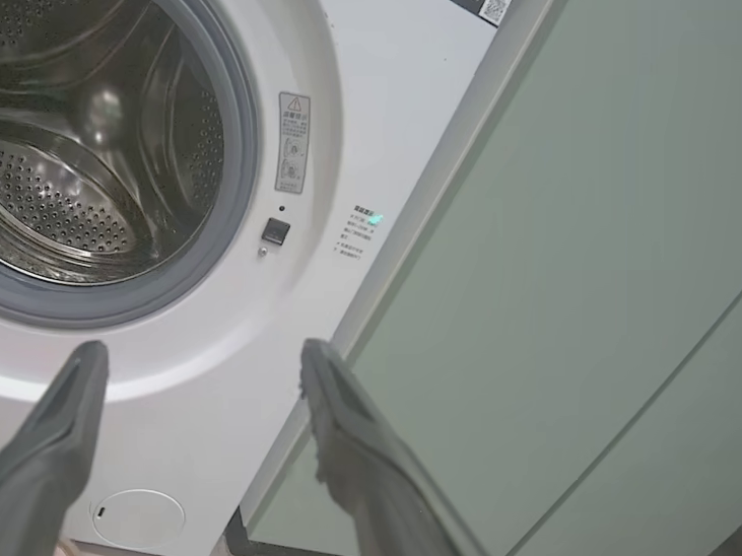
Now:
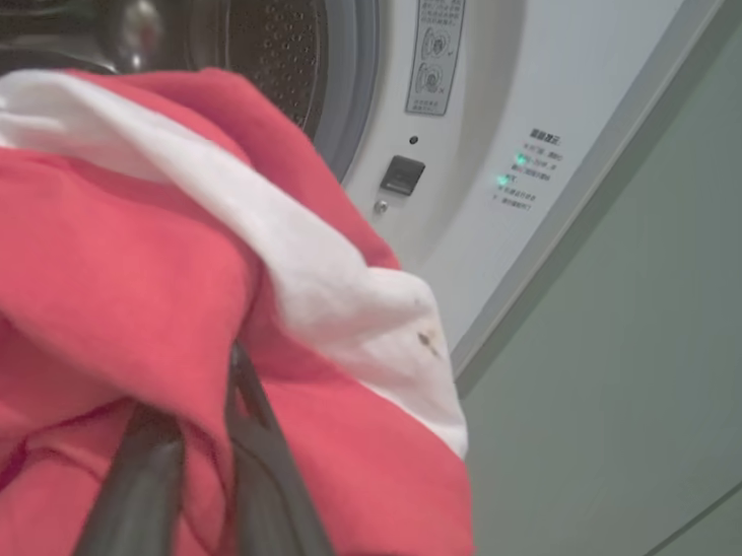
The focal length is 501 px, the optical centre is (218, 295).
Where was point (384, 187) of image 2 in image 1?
[264, 238]
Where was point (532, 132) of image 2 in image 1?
[355, 207]
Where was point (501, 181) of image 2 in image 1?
[339, 238]
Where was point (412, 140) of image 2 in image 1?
[281, 208]
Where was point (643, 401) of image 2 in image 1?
[468, 413]
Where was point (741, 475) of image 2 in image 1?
[564, 486]
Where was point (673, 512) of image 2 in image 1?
[515, 519]
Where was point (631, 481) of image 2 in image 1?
[474, 486]
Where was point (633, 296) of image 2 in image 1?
[445, 327]
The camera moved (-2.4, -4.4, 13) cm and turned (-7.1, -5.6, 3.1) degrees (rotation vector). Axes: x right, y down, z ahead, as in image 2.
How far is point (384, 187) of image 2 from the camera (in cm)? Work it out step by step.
Match in image 1: (264, 238)
Lens distortion: small
Corrected for the turn = (264, 238) rotated by (7.1, 5.6, -3.1) degrees = (311, 169)
Parallax in x = 311 - 384 = -73 px
Pixels from centre = 311 - 218 = 93 px
Depth = (focal length · move right - pixels from centre · move ahead) / parallax = (501 · (-2.4) - 93 · 13) / (-73) = (-1202.4 - 1209) / (-73) = -2411.4 / (-73) = 33.0 cm
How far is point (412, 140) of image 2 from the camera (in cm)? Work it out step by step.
Match in image 1: (281, 208)
Lens distortion: small
Corrected for the turn = (281, 208) rotated by (7.1, 5.6, -3.1) degrees = (328, 135)
Parallax in x = 328 - 412 = -84 px
Pixels from centre = 328 - 218 = 110 px
Depth = (focal length · move right - pixels from centre · move ahead) / parallax = (501 · (-2.4) - 110 · 13) / (-84) = (-1202.4 - 1430) / (-84) = -2632.4 / (-84) = 31.3 cm
